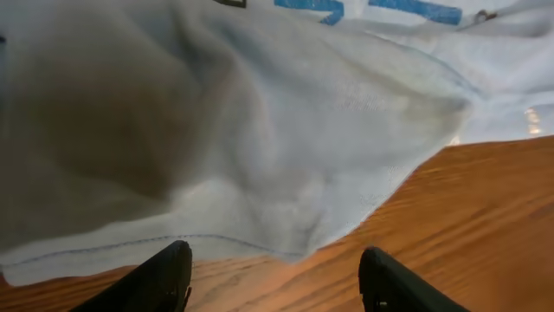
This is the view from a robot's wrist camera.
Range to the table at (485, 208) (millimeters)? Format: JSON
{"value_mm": 194}
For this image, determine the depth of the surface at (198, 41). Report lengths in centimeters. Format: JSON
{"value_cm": 10.6}
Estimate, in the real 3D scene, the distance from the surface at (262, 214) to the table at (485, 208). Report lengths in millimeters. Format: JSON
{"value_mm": 162}
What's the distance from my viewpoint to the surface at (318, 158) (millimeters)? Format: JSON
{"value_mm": 138}
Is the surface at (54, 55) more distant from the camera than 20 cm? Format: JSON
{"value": false}
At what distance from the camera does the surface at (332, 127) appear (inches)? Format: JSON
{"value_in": 5.4}
